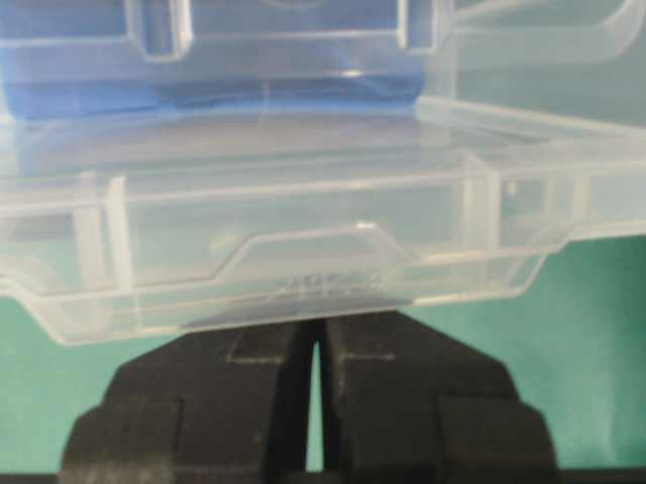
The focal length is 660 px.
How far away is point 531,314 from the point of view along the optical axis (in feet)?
1.085

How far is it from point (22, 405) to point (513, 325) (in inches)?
9.21

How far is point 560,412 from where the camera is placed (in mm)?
348

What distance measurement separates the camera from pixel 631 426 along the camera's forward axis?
1.175ft

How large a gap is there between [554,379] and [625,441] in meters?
0.062

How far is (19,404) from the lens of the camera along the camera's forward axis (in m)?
0.289

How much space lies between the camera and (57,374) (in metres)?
0.289

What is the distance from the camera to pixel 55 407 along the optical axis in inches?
11.51

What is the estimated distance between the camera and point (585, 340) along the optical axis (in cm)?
33.9

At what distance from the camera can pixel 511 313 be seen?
12.93 inches

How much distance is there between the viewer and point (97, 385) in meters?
0.293

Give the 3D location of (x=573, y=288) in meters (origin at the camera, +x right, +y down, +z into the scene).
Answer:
(0.128, 0.019, 0.330)

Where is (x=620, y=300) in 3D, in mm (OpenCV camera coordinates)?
(154, 26, 336)

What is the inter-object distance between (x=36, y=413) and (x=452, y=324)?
19.7cm

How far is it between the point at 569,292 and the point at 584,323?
0.019m

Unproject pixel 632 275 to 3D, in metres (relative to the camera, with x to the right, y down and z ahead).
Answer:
(0.158, 0.012, 0.331)
